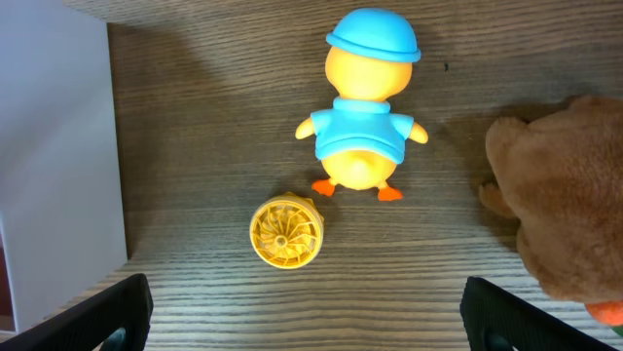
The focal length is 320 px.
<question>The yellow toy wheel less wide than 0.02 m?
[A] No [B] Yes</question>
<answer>[A] No</answer>
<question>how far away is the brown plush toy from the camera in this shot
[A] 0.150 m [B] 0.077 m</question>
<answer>[A] 0.150 m</answer>
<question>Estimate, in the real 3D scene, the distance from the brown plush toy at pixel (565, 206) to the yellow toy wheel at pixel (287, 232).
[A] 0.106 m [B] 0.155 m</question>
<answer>[B] 0.155 m</answer>
